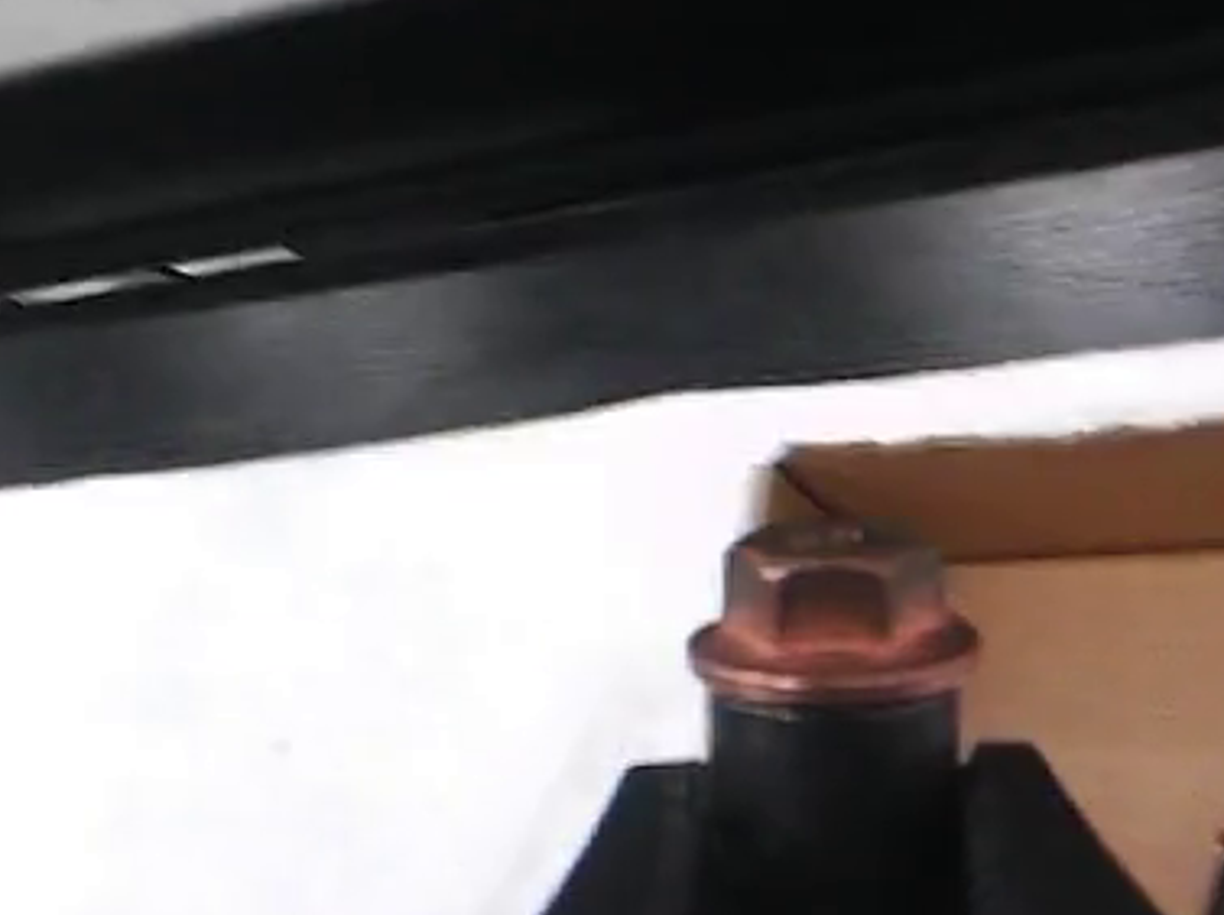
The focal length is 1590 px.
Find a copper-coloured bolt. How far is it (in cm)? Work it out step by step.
Pixel: (836, 605)
Edge pixels: (722, 613), (956, 613)
Size in the image = 956 − 722 = 234 px
Real size ≈ 1.6 cm
Distance from the camera = focal length × real size / size in the image = 1590 × 1.6 / 234 = 10.9 cm
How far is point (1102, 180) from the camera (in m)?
0.353
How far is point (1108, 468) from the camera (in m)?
0.273
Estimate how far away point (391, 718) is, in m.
0.347
